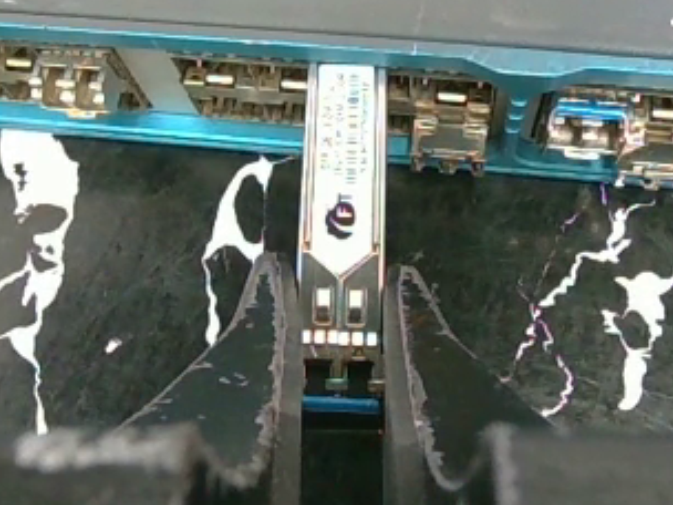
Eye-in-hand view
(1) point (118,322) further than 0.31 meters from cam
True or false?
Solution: false
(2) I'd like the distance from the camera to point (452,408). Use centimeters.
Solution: approx. 8.7 centimeters
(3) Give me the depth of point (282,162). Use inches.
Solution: approx. 7.1 inches
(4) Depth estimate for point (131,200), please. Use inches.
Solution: approx. 7.1 inches
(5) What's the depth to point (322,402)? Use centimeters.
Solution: approx. 13.7 centimeters
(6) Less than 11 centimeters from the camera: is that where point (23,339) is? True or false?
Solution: false
